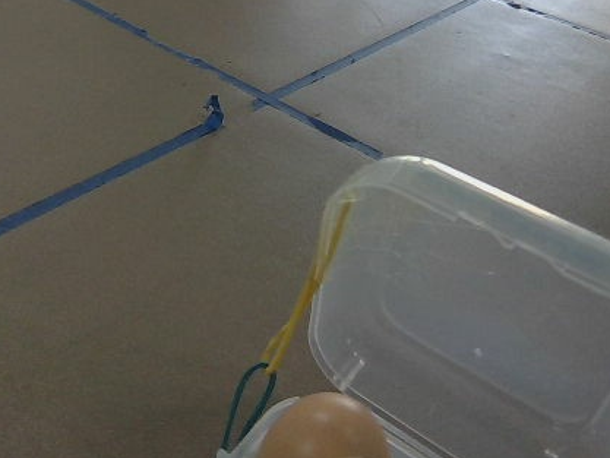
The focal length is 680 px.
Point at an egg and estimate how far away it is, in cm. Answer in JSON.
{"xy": [326, 426], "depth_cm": 20.5}
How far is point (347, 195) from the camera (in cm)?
19.3
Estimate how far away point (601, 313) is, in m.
0.182
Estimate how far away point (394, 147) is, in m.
0.468
